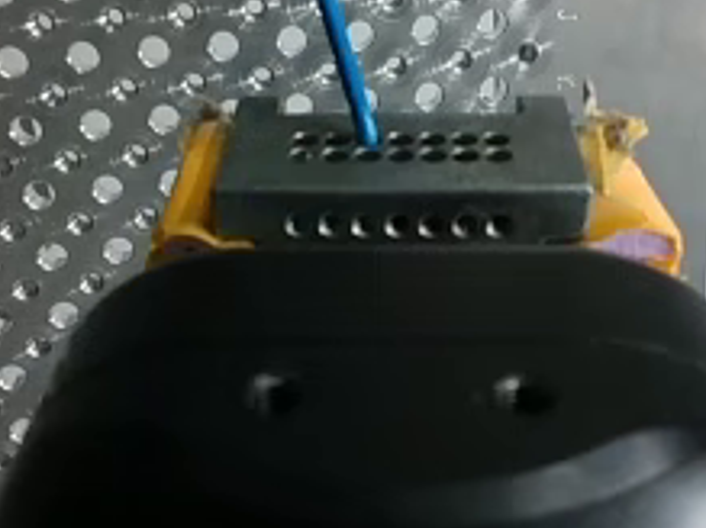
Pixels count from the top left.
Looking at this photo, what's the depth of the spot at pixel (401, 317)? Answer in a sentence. In camera coordinates, the spot at pixel (401, 317) has a depth of 7.4 cm.
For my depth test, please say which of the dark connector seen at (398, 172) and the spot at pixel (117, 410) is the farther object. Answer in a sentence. Looking at the dark connector seen at (398, 172) and the spot at pixel (117, 410), the one further back is the dark connector seen at (398, 172).
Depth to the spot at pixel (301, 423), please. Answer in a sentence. The distance from the camera to the spot at pixel (301, 423) is 6.6 cm.
